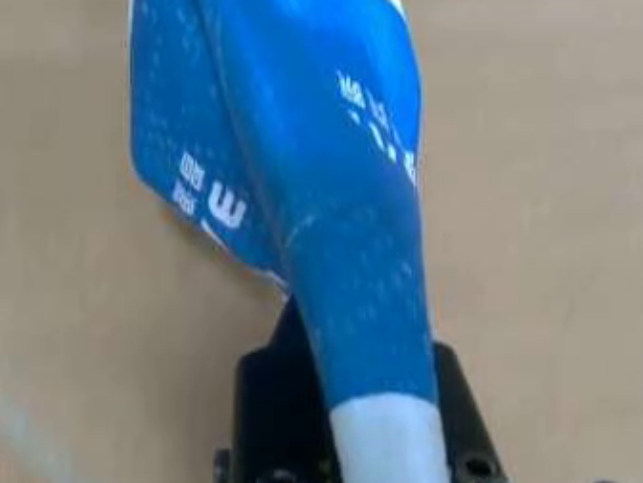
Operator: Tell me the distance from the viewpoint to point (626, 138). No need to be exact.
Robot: About 22 cm.
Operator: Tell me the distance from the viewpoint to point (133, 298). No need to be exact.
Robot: About 17 cm.
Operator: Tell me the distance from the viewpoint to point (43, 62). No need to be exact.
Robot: About 20 cm.
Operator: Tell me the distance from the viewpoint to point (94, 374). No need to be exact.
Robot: About 16 cm.
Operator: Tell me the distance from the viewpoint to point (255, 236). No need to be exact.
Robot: About 14 cm.
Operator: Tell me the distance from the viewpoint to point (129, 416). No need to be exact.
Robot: About 16 cm.
